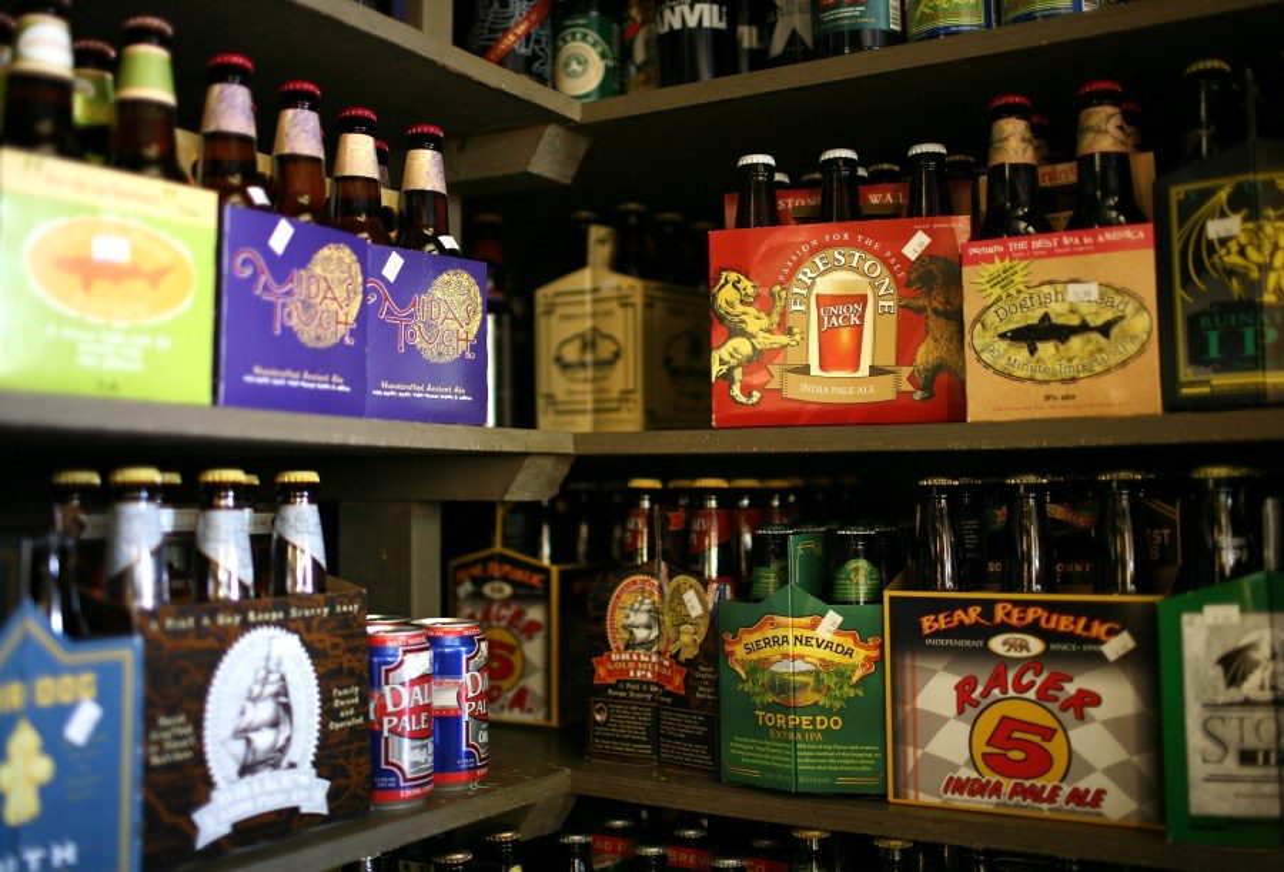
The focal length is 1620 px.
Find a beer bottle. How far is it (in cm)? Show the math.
Position in the image: (146, 102)
Opposite edges: (143, 16), (150, 176)
Apparent span = sqrt((150 - 143)**2 + (176 - 16)**2) = 160 px
Actual span ~ 9.4 cm
Distance from the camera = focal length * actual span / apparent span = 1620 * 9.4 / 160 = 95.2 cm
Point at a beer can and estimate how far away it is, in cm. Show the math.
Position in the image: (400, 717)
Opposite edges: (400, 627), (401, 807)
Apparent span = sqrt((401 - 400)**2 + (807 - 627)**2) = 180 px
Actual span ~ 12.1 cm
Distance from the camera = focal length * actual span / apparent span = 1620 * 12.1 / 180 = 108.9 cm
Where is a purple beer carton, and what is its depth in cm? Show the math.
Position in the image: (290, 316)
Opposite edges: (271, 213), (306, 411)
Apparent span = sqrt((306 - 271)**2 + (411 - 213)**2) = 201 px
Actual span ~ 12.5 cm
Distance from the camera = focal length * actual span / apparent span = 1620 * 12.5 / 201 = 100.7 cm
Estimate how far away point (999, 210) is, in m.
1.131
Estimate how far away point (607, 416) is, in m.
1.341
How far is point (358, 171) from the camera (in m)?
1.098
